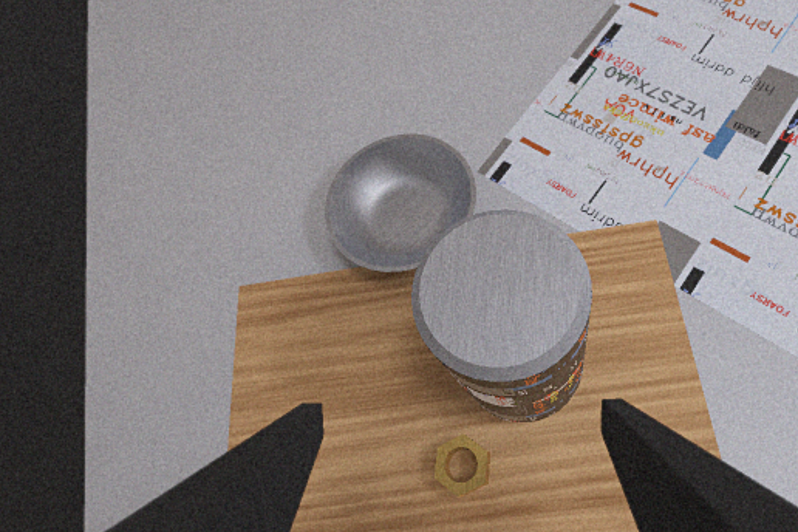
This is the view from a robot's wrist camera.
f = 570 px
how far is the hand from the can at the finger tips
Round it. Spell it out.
Six centimetres.
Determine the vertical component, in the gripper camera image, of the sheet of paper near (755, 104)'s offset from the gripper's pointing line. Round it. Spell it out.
Ten centimetres up.
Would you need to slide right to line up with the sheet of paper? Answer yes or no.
Yes.
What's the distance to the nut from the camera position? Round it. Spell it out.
Twenty-nine centimetres.
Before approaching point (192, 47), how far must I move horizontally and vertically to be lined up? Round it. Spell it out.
Twenty-two centimetres left, fifteen centimetres up.
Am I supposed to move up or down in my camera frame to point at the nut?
Down.
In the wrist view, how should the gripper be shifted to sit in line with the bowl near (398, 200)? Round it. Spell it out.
Four centimetres left, four centimetres up.
